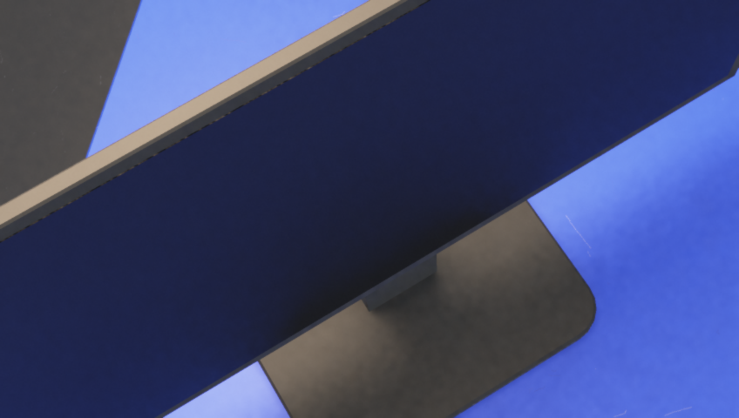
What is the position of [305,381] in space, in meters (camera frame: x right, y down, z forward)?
(-0.043, 0.117, 0.757)

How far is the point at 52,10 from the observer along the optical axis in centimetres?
111.8

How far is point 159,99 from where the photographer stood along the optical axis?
851 mm

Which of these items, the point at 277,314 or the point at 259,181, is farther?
the point at 277,314

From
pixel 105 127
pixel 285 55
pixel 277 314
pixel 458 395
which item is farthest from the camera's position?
pixel 105 127

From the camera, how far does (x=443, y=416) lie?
0.743 metres

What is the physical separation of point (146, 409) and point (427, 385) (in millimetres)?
195

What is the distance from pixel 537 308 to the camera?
76.4 centimetres

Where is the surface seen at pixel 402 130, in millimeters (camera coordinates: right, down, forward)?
(15, -36, 513)

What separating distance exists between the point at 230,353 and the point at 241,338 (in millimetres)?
17

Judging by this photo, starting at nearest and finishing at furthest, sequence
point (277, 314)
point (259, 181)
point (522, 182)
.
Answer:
1. point (259, 181)
2. point (277, 314)
3. point (522, 182)

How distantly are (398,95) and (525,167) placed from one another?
19.6 cm

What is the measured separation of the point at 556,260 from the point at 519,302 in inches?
1.56

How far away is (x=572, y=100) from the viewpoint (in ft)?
1.987

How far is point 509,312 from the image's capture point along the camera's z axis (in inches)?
30.10

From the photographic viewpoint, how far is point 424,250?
687mm

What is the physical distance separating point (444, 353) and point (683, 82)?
0.236 meters

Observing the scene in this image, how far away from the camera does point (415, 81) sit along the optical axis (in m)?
0.477

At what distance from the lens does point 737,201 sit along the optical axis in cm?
79.2

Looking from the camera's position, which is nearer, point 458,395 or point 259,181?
point 259,181

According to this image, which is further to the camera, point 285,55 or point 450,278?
point 450,278

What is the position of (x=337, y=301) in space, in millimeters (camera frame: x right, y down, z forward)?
(-19, 56, 678)

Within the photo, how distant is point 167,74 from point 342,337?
0.825 ft
